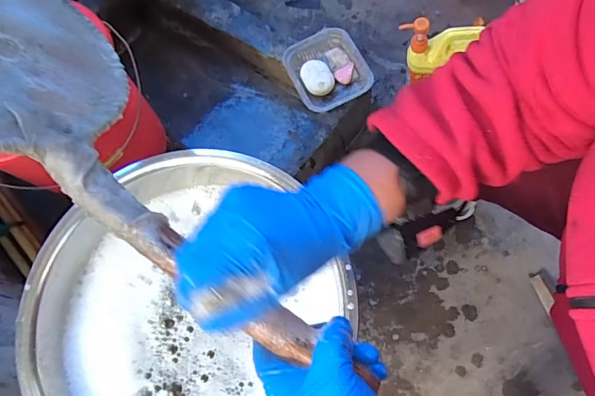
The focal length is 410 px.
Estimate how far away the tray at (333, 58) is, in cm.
84.3
